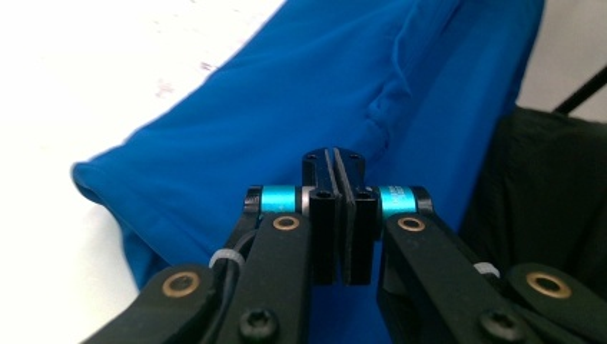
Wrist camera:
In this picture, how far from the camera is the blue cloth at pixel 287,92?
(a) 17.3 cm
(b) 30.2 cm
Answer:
a
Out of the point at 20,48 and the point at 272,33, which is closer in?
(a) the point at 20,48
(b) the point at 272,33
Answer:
b
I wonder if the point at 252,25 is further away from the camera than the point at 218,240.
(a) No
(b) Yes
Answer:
b
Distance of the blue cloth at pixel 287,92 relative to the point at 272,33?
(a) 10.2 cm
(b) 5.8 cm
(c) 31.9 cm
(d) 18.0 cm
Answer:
b
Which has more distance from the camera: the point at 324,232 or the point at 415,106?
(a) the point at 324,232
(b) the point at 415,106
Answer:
b
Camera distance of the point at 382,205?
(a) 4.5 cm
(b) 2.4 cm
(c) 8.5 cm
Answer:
c
